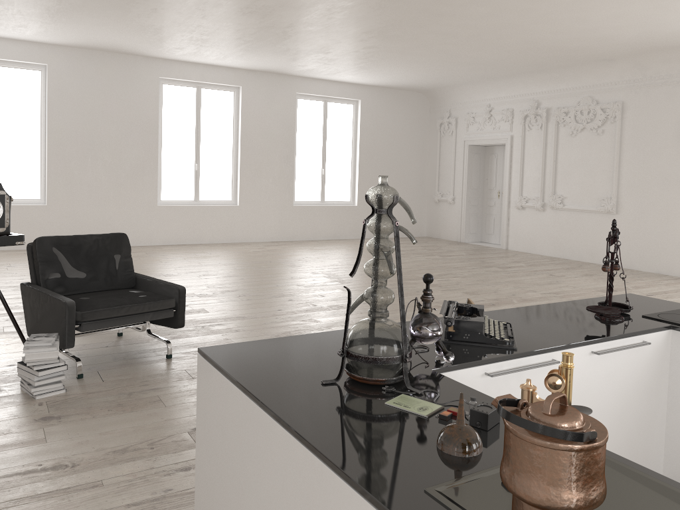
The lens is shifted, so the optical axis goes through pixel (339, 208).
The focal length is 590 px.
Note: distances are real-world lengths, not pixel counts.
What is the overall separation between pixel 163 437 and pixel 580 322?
7.75ft

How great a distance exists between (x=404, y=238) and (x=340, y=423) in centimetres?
1362

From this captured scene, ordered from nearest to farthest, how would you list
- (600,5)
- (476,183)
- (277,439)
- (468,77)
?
1. (277,439)
2. (600,5)
3. (468,77)
4. (476,183)

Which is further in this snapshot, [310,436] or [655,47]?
[655,47]

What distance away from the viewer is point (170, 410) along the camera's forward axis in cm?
376

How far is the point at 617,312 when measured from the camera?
2.64 m

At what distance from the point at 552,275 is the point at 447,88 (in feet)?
20.7

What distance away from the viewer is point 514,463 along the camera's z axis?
988mm

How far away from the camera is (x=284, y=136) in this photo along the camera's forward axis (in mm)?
13504

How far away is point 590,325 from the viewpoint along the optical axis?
2.69 metres

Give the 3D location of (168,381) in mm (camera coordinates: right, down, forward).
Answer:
(-1252, 1265, 4282)

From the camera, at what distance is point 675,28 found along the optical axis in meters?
8.44

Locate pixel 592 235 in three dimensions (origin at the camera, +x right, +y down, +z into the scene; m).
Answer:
(4.95, 0.54, 11.53)

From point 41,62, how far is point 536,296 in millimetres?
9514

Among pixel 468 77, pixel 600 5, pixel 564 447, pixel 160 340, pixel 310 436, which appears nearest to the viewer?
pixel 564 447

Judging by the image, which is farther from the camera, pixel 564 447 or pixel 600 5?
pixel 600 5

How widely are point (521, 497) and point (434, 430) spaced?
55cm

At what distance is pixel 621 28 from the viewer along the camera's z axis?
8.57m

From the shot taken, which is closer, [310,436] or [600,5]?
[310,436]

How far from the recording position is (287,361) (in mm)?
2033

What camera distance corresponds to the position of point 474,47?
10.1 m

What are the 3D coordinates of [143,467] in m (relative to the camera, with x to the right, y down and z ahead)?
(-1.01, 1.34, 3.03)

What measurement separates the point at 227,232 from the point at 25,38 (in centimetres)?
535
